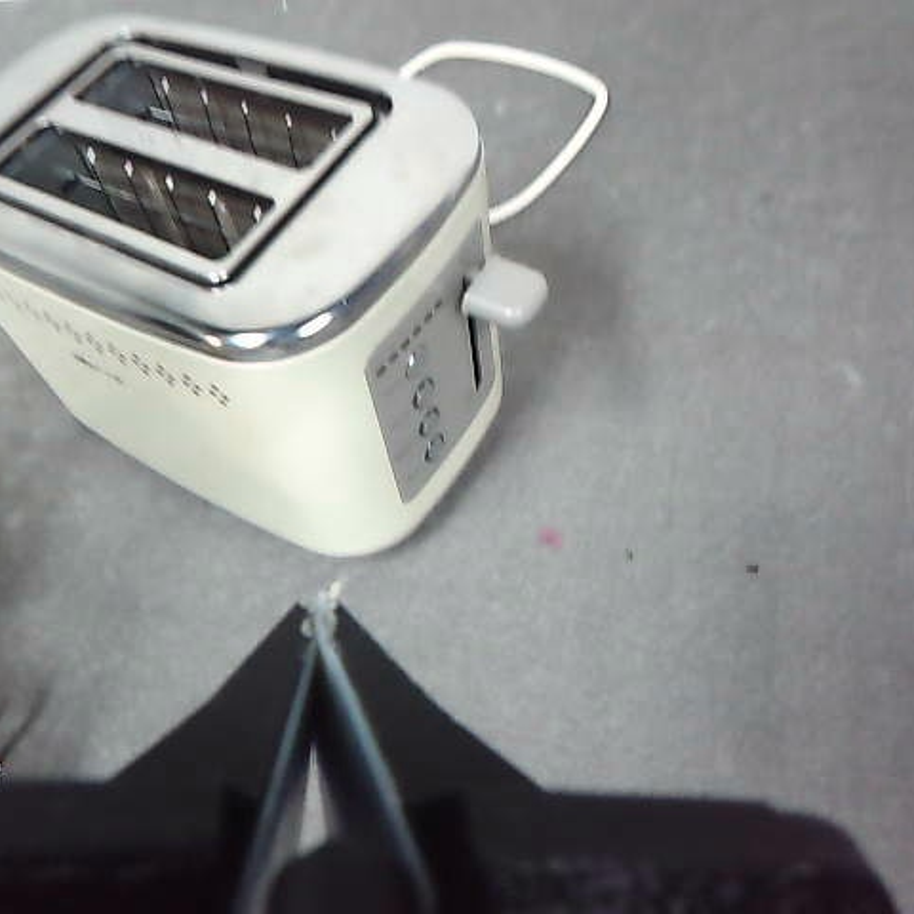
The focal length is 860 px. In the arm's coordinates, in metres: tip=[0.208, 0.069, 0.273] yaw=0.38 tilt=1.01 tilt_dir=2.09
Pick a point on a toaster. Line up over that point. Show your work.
Toaster: pixel (225, 267)
Going straight down, the gripper lands at: (465, 906)
Gap right in the picture: about -0.057 m
Gap up in the picture: about 0.180 m
Picture right, in the arm's axes = (cos(yaw), sin(yaw)) = (cos(0.38), sin(0.38)) = (0.929, 0.371)
Picture up, in the arm's axes = (-sin(yaw), cos(yaw)) = (-0.371, 0.929)
Move = gap right * picture right + gap up * picture up = -0.057 * (0.929, 0.371) + 0.180 * (-0.371, 0.929) = (-0.120, 0.146) m
Goal = tip + move = (0.208, 0.069) + (-0.120, 0.146) = (0.088, 0.215) m
Distance to move = sqrt((-0.120)^2 + 0.146^2) = 0.189 m
Lined up before moving (within 0.02 m)? 0.189 >= 0.02, so no
